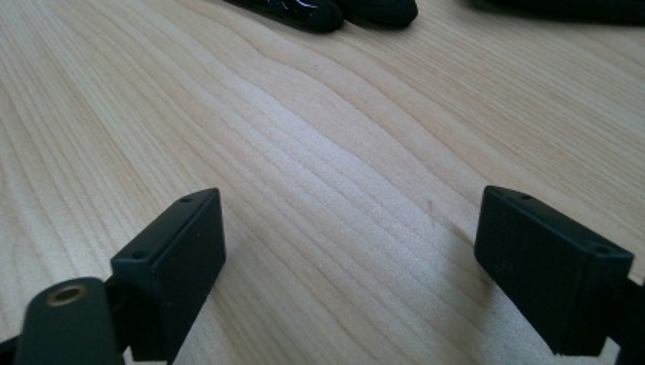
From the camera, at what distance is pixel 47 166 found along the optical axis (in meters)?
0.118

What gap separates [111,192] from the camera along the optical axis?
0.372 ft

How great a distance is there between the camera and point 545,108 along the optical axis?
0.131m

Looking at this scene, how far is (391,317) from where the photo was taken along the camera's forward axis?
94 mm

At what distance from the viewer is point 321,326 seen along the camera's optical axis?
0.093 m

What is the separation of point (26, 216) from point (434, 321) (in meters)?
0.133

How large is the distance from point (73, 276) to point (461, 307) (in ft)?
0.381

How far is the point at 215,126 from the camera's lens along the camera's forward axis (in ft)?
0.416

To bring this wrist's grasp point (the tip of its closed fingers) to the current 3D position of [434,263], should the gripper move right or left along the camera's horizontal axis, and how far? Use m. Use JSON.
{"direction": "right", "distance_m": 0.026}

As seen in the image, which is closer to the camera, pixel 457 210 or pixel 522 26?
pixel 457 210

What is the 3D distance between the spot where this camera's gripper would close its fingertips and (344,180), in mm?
8

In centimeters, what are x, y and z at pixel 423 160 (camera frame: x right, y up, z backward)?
(3.7, 0.8, -12.0)

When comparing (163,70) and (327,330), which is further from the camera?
(163,70)

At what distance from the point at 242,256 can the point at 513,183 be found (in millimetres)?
95

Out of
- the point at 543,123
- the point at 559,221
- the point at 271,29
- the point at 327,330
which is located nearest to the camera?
the point at 559,221

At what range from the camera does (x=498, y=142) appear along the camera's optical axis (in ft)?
0.405

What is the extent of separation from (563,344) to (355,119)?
9.2cm

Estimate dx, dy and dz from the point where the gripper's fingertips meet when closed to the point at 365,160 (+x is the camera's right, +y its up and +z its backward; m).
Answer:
(0.007, 0.014, -0.007)

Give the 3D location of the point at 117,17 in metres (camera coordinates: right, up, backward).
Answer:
(-0.099, 0.080, -0.159)

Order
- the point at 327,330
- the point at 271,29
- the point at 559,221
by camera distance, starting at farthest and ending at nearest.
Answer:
1. the point at 271,29
2. the point at 327,330
3. the point at 559,221

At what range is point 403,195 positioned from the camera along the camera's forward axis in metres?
0.113

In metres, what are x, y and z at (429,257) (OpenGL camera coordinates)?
(0.033, -0.023, -0.102)

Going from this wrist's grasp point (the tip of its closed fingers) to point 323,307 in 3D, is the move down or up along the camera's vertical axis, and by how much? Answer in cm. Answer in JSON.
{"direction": "down", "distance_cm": 3.0}

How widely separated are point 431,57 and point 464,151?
50mm

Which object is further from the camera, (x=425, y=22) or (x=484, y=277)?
(x=425, y=22)

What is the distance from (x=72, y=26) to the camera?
0.155m

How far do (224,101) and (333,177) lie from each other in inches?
2.21
